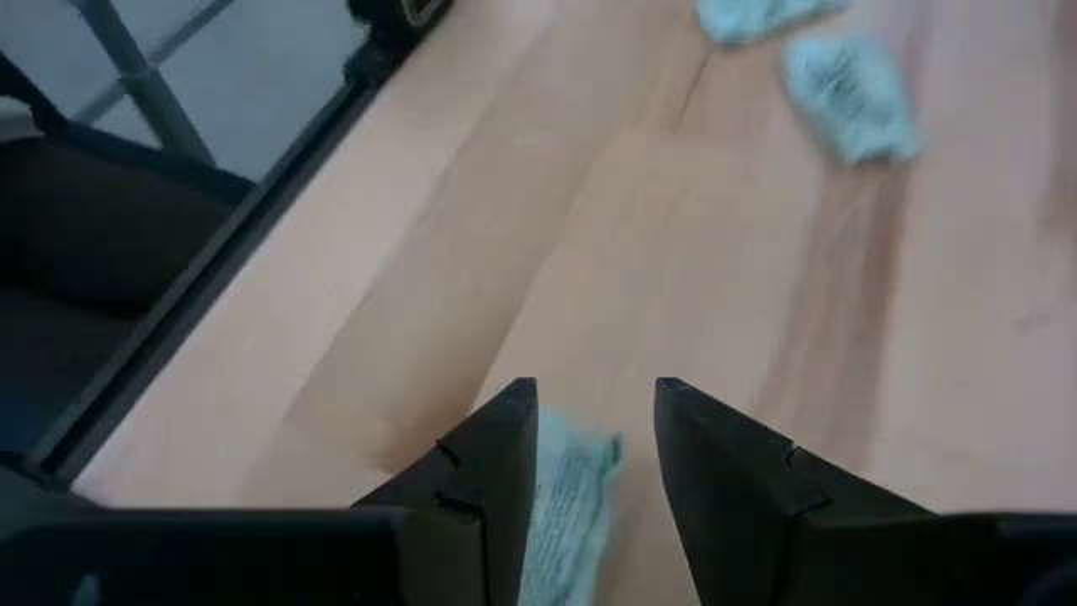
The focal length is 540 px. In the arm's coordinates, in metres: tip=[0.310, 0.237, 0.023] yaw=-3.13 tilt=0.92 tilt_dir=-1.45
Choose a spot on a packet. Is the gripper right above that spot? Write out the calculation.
Packet: pixel (569, 494)
Spot straight below the gripper: (599, 439)
Error right in the picture ≈ -0.007 m
Error up in the picture ≈ -0.013 m
Picture right, in the arm's axes = (cos(yaw), sin(yaw)) = (cos(-3.13), sin(-3.13)) = (-1.000, -0.012)
Picture up, in the arm's axes = (-sin(yaw), cos(yaw)) = (0.012, -1.000)
Move = error right × picture right + error up × picture up = -0.007 × (-1.000, -0.012) + (-0.013) × (0.012, -1.000) = (0.007, 0.013) m
New position = tip + move = (0.310, 0.237) + (0.007, 0.013) = (0.317, 0.250) m
Length of the move = √(0.007² + 0.013²) = 0.015 m
Lined up (within 0.02 m)? 0.015 < 0.02, so yes
